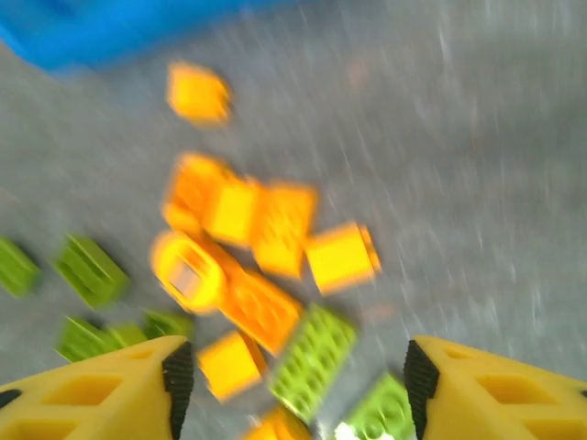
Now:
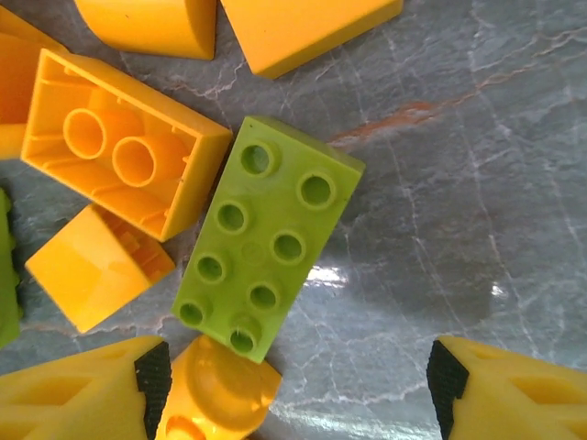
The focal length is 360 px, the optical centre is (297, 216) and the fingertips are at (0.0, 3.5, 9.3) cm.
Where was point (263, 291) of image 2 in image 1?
[313, 381]
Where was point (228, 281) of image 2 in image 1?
[298, 375]
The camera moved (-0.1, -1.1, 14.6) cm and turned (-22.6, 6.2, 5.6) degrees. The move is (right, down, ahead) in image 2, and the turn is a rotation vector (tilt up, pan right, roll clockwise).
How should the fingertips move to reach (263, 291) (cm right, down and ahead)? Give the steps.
In image 1: (313, 381)
Lens distortion: small
With the camera's turn undone = (313, 381) rotated by (22.6, -6.2, -5.6) degrees = (282, 229)
Parallax in y = 229 - 291 = -62 px
Pixels from centre = 229 - 216 = 13 px
Depth = (focal length × move down - pixels from centre × move ahead) / parallax = (360 × (-1.1) - 13 × 14.6) / (-62) = (-396 - 189.8) / (-62) = -585.8 / (-62) = 9.4 cm
Right of the camera = (x - centre x) × depth / focal length = (263 - 297) × 9.4 / 360 = -0.9 cm
Down from the camera = (y - centre y) × depth / focal length = (291 - 216) × 9.4 / 360 = 2.0 cm
Offset = (right, down, depth) - fingertips = (-0.9, 2.0, 9.4) - (0.0, 3.5, 9.3) = (-0.9, -1.5, 0.1) cm
Between the fingers? maybe
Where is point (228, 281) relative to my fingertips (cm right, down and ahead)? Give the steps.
In image 1: (298, 375)
Lens distortion: small
With the camera's turn undone = (298, 375) rotated by (22.6, -6.2, -5.6) degrees = (268, 225)
Parallax in y = 225 - 281 = -56 px
Pixels from centre = 225 - 216 = 9 px
Depth = (focal length × move down - pixels from centre × move ahead) / parallax = (360 × (-1.1) - 9 × 14.6) / (-56) = (-396 - 131.4) / (-56) = -527.4 / (-56) = 9.4 cm
Right of the camera = (x - centre x) × depth / focal length = (228 - 297) × 9.4 / 360 = -1.8 cm
Down from the camera = (y - centre y) × depth / focal length = (281 - 216) × 9.4 / 360 = 1.7 cm
Offset = (right, down, depth) - fingertips = (-1.8, 1.7, 9.4) - (0.0, 3.5, 9.3) = (-1.8, -1.8, 0.1) cm
Between the fingers? maybe
